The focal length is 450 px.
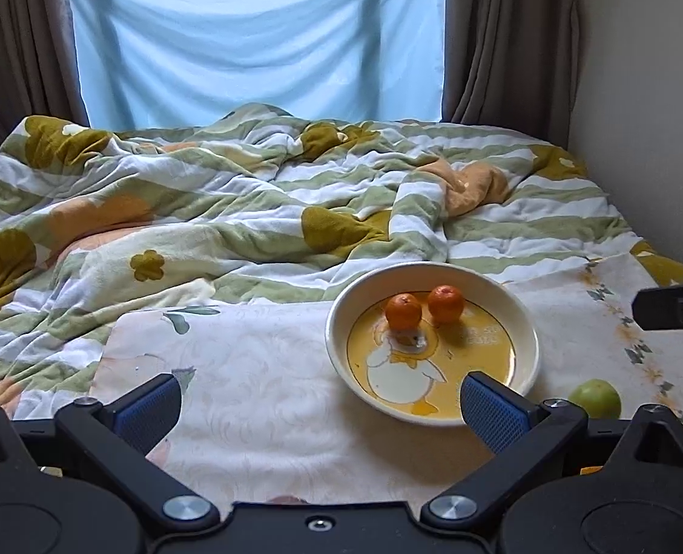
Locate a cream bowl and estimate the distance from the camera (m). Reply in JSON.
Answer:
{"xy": [338, 337], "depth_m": 0.404}

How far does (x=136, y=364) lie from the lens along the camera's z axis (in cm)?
40.4

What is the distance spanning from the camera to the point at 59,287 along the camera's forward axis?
750 millimetres

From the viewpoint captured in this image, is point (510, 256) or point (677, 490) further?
point (510, 256)

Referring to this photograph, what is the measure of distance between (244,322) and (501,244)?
24.25 inches

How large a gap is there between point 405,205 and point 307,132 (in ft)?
1.604

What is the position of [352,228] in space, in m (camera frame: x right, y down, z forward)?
(0.021, -0.089, 0.832)

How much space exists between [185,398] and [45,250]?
26.90 inches

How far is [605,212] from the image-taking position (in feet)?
3.004

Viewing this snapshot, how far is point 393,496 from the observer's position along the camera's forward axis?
30.9 centimetres

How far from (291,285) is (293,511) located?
0.717m

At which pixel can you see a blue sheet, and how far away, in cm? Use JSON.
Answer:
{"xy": [259, 34], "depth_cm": 134.8}

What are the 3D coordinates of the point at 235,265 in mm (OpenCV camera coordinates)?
(-193, -21, 808)

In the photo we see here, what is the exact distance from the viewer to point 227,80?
56.28 inches

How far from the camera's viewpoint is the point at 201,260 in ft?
2.597

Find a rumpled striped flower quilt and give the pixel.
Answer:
(198,216)

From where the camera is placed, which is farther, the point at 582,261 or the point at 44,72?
the point at 44,72

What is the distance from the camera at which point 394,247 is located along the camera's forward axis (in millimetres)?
743

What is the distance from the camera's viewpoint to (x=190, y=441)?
0.342 m

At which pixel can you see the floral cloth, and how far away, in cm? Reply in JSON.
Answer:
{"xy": [259, 398], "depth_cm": 38.0}

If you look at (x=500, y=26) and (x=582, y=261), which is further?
(x=500, y=26)

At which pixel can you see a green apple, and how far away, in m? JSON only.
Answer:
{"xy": [596, 398], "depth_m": 0.322}
